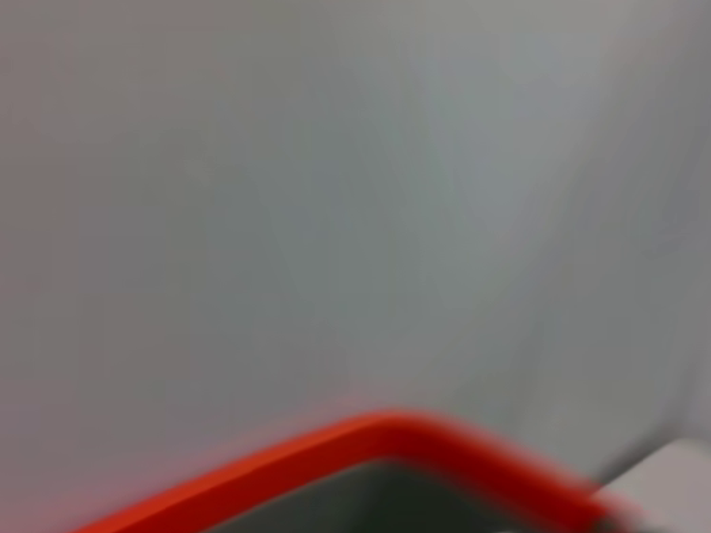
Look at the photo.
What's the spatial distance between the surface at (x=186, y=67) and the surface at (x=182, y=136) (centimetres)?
2cm
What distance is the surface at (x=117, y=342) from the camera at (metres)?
0.29m
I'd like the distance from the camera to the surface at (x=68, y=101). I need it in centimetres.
24cm
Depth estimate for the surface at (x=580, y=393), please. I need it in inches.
25in
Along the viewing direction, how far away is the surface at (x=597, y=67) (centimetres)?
48cm
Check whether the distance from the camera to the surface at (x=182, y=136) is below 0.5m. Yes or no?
Yes
